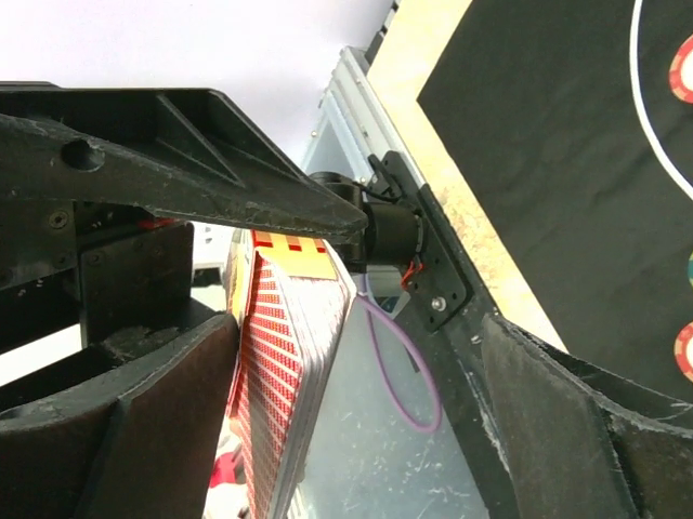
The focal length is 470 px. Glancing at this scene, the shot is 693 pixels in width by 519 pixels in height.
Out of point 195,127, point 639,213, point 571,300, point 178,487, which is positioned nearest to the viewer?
point 178,487

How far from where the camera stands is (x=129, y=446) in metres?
0.08

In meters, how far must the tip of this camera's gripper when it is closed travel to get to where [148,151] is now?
0.09

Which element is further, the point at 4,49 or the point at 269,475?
the point at 4,49

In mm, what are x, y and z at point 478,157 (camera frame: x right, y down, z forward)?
(118, -91, 418)

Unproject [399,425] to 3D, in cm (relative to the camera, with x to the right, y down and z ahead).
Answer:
(5.7, 18.1, 50.7)

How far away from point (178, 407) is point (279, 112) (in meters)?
0.65

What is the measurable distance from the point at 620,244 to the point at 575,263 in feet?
0.12

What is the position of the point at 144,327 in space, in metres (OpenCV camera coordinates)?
(-0.083, 0.028, 0.194)

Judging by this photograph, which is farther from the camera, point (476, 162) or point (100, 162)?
point (476, 162)

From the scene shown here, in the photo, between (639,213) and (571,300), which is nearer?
(639,213)

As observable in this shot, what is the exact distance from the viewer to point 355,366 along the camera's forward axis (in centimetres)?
59.0

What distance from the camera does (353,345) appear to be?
0.59m

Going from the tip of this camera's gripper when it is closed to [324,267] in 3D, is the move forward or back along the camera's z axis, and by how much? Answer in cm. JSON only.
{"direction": "back", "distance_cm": 2.0}

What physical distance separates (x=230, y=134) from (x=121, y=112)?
36 millimetres

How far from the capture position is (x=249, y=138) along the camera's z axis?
0.552ft

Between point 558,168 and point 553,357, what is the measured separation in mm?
281

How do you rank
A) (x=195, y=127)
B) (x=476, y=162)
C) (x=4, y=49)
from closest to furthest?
(x=195, y=127) → (x=476, y=162) → (x=4, y=49)

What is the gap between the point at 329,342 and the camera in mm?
107

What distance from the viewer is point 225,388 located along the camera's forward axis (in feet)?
0.42

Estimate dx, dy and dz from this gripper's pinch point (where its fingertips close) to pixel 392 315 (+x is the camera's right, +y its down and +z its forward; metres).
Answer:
(0.048, 0.034, 0.378)

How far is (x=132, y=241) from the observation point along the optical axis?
0.18 m

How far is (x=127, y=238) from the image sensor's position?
0.575ft

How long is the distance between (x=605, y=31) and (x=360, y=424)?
47.4 cm

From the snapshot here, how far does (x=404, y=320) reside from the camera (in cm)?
50.5

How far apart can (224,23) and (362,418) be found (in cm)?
50.5

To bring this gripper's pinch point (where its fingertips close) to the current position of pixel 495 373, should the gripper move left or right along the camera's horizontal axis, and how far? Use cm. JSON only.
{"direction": "right", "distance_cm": 3.8}
